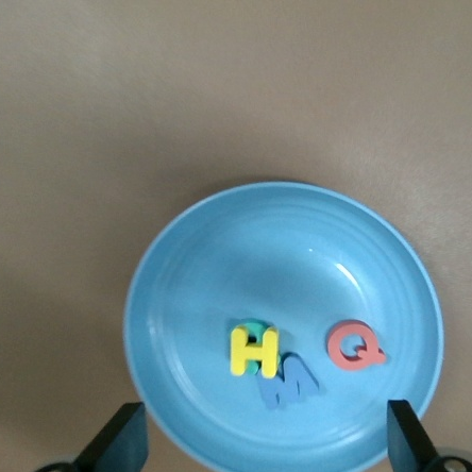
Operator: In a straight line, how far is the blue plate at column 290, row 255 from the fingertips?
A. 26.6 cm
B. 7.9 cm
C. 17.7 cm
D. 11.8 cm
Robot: D
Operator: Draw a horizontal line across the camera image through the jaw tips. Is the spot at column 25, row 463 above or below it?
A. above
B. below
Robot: B
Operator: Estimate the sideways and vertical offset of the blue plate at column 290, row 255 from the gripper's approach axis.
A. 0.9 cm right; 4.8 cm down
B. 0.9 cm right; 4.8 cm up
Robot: B
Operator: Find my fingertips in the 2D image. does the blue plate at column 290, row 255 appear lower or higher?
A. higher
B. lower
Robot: A
